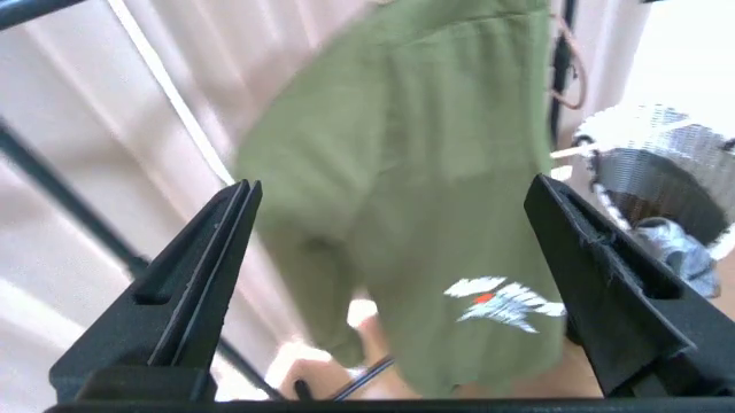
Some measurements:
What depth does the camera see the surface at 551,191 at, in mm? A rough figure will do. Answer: 134 millimetres.
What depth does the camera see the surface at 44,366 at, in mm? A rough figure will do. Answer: 775 millimetres.
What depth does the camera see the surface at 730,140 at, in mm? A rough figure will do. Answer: 843 millimetres.
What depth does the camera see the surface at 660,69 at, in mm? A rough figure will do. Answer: 1236 millimetres.
